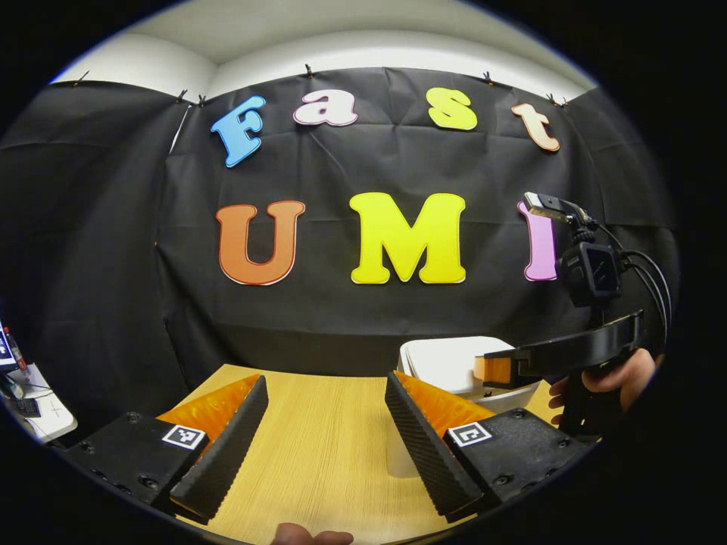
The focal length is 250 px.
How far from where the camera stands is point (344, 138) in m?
0.668

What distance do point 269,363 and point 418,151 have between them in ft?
2.981

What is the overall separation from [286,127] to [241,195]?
32.7cm

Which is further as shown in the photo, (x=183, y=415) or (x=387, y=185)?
(x=387, y=185)

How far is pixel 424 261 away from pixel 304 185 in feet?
1.464

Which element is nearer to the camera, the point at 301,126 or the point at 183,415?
the point at 183,415

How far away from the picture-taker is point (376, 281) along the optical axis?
0.679 m

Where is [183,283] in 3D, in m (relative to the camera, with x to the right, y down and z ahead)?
(-0.635, 0.042, 0.689)

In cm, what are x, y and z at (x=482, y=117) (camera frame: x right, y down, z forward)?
(47.0, -64.3, 64.0)

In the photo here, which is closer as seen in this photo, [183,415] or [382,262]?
[183,415]

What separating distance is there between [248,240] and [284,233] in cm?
12.7

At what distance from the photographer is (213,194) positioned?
27.21 inches

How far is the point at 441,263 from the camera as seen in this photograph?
2.221 ft

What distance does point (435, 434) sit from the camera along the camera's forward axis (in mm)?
70

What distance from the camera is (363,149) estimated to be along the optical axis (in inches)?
26.34

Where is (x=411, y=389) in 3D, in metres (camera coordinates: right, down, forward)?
(0.029, 0.073, 0.118)

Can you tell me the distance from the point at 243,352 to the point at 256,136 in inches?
34.30

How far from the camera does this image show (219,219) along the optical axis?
2.260ft

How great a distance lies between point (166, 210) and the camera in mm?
669

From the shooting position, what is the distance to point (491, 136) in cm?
64.8

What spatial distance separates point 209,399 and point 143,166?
1043mm
